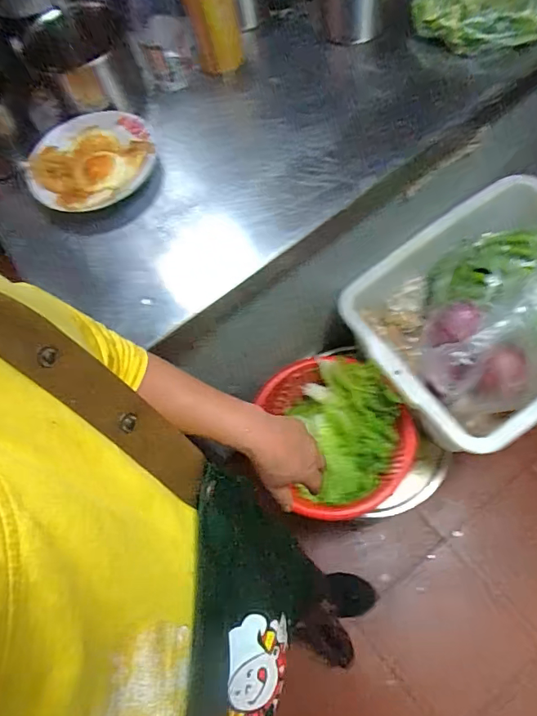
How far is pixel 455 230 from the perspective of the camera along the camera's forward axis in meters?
1.014

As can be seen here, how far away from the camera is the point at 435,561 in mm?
1247

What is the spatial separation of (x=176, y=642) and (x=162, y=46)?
82.0cm

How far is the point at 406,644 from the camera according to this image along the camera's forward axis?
3.961 ft

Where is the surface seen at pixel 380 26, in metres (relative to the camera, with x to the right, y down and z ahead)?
(0.194, -0.572, 0.821)

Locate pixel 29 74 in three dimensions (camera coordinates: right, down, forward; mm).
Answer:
(-392, -463, 774)

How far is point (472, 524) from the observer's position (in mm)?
1309

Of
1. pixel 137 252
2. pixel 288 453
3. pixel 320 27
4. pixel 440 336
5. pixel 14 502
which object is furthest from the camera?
pixel 440 336

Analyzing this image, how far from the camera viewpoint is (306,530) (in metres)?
1.312

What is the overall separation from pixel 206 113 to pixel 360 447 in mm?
655

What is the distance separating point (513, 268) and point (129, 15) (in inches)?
30.98

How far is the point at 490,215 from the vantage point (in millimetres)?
977

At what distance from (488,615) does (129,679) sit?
1274 mm

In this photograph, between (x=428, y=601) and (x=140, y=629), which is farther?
(x=428, y=601)

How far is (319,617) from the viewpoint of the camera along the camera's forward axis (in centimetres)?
87.4

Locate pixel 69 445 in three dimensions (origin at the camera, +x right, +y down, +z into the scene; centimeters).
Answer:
(-9.5, 4.2, 22.5)

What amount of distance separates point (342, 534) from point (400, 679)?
0.359 meters

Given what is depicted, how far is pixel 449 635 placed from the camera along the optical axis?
1207 mm

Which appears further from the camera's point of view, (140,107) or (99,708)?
(140,107)

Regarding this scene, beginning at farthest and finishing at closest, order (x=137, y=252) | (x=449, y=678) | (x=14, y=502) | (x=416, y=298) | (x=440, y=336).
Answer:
(x=449, y=678)
(x=416, y=298)
(x=440, y=336)
(x=137, y=252)
(x=14, y=502)

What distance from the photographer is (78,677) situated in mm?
197

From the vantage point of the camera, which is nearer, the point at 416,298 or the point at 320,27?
the point at 320,27

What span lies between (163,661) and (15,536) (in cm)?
10.8
